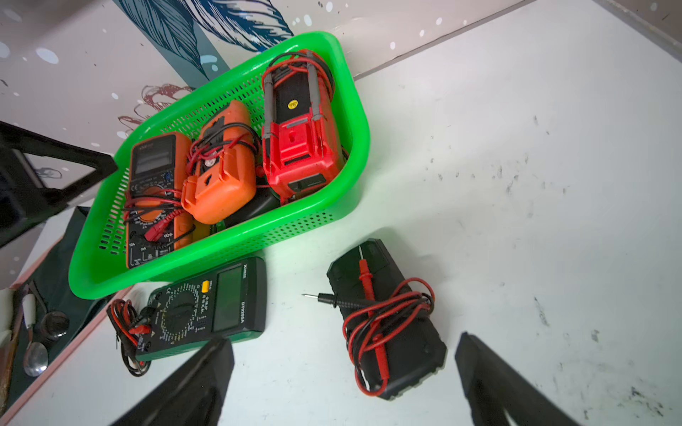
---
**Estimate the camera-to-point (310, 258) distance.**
28.9 centimeters.

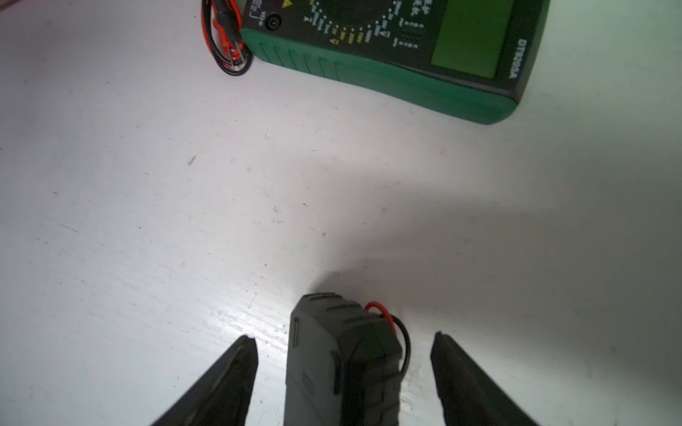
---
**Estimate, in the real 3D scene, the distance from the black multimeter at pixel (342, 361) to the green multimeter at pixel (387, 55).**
Around 14.1 centimeters.

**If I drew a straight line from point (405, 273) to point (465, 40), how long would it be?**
The distance is about 12.6 centimeters.

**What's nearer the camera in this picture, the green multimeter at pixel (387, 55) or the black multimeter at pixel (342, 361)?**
The black multimeter is closer to the camera.

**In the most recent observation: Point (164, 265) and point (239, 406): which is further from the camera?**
The more distant is point (164, 265).

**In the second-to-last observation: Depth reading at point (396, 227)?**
The depth is 27.0 centimeters.

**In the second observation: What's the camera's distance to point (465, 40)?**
I'd estimate 12.8 centimeters.

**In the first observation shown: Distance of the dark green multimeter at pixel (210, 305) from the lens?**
About 27.5 centimeters.

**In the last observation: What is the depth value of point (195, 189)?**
Its depth is about 16.5 centimeters.

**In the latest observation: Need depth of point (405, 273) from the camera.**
About 14.7 centimeters from the camera.

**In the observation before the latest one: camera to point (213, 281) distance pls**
28.9 centimeters, roughly.

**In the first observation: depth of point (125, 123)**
Estimated at 47.1 centimeters.

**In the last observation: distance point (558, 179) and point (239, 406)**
The distance is about 19.4 centimeters.

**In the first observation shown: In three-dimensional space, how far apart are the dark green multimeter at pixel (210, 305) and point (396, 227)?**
roughly 23.0 centimeters

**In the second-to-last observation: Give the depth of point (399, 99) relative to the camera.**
Approximately 35.2 centimeters.

